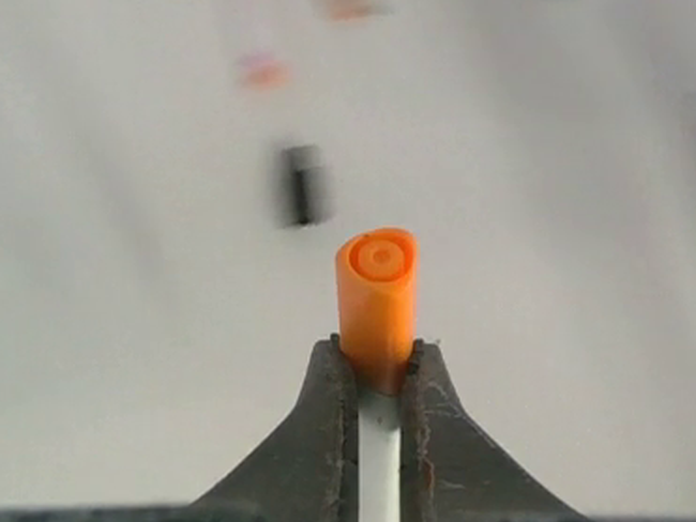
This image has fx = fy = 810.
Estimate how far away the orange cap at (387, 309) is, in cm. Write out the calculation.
True size: about 1.2 cm
Edges: (338, 309), (415, 309)
Apparent size = 415 - 338 = 77 px
Depth = focal length * true size / apparent size = 810 * 1.2 / 77 = 12.6 cm
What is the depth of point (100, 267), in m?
0.282
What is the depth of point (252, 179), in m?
0.334
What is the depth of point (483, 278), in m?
0.402
